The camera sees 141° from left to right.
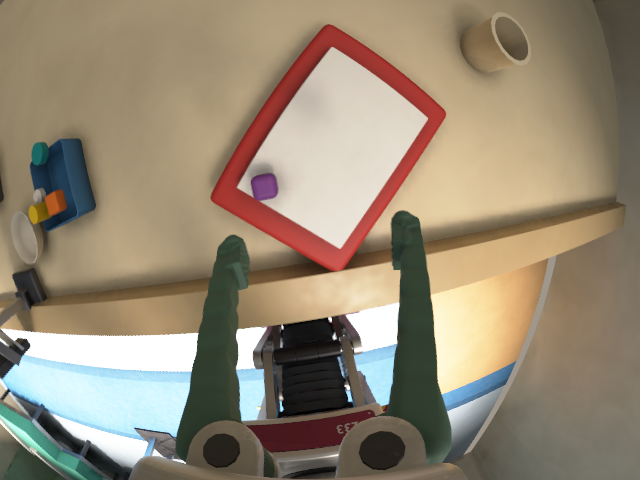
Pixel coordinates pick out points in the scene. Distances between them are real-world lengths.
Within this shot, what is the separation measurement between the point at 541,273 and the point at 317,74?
7.946 ft

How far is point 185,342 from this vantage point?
149.0 cm

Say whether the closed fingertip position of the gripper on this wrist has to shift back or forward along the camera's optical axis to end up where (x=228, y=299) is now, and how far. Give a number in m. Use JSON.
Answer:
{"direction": "back", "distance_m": 0.066}

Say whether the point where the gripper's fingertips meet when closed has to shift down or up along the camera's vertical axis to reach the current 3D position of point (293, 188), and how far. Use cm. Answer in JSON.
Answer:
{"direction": "up", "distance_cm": 6.3}

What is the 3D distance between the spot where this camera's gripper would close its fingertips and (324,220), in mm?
166

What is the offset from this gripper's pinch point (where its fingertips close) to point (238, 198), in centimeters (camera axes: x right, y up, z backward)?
(-10.6, 5.4, -15.6)

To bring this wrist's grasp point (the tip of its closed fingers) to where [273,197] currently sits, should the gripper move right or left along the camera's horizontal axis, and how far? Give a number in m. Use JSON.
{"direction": "left", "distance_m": 0.052}

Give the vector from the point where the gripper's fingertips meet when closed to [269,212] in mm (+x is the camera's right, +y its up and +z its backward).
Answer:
(-66, 36, -167)

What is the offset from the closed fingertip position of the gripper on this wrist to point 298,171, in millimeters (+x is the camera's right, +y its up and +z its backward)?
(-25, 84, -140)

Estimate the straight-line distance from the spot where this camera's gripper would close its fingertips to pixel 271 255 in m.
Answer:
0.253

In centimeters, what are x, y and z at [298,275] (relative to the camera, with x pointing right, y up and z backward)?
(-3.2, -5.3, -38.3)

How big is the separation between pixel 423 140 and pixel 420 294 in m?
0.309

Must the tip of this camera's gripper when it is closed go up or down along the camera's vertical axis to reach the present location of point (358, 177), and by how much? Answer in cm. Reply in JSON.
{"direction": "up", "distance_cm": 7.9}

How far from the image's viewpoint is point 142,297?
362 millimetres

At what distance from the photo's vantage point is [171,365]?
1549 millimetres

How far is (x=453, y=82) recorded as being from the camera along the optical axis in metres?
0.349

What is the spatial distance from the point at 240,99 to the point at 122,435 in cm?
382.6

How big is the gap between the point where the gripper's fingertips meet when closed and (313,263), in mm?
246

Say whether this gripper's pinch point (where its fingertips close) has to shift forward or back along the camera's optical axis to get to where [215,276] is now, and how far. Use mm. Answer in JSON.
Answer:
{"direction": "back", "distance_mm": 46}

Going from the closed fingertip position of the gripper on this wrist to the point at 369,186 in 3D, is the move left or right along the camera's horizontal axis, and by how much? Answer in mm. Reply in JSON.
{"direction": "right", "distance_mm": 66}
